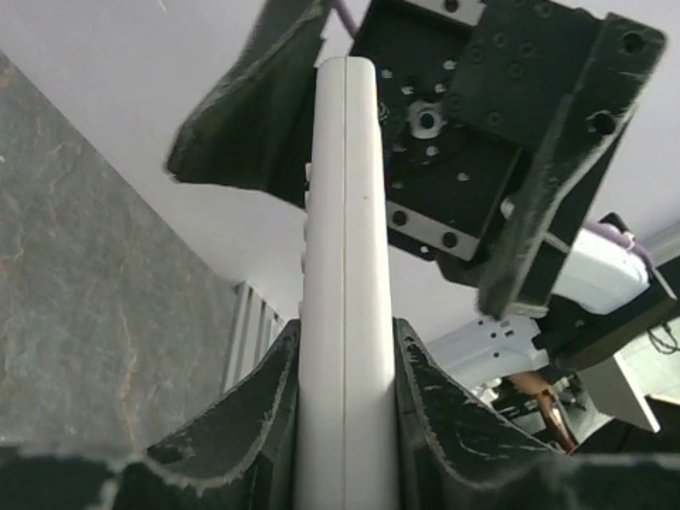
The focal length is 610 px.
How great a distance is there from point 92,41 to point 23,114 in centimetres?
12.2

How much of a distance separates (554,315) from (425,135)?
36.3 cm

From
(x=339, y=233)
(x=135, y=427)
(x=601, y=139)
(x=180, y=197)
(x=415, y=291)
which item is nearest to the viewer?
(x=339, y=233)

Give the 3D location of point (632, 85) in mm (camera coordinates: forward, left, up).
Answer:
(188, -92, 53)

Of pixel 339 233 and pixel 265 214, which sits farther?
pixel 265 214

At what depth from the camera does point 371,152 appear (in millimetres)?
140

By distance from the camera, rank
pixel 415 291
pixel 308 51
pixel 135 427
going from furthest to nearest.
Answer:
pixel 415 291 > pixel 135 427 > pixel 308 51

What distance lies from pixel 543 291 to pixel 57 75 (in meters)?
0.684

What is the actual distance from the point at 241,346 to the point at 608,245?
1.594 ft

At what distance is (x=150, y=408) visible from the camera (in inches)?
22.98

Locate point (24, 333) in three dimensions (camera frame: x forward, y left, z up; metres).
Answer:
(0.500, 0.255, -0.064)

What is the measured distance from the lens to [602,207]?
0.852m

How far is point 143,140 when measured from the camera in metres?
0.770

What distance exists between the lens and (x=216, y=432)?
8.1 centimetres

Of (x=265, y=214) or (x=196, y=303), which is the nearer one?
(x=196, y=303)

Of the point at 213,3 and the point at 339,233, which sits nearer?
the point at 339,233

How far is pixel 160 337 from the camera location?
2.149ft

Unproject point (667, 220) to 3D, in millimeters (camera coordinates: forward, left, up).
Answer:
(865, -473, 50)

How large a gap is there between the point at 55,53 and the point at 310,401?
0.737m

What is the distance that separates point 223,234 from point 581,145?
712 millimetres

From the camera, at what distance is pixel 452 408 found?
8.8cm

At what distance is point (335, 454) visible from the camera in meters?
0.092

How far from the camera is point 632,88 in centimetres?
18.8
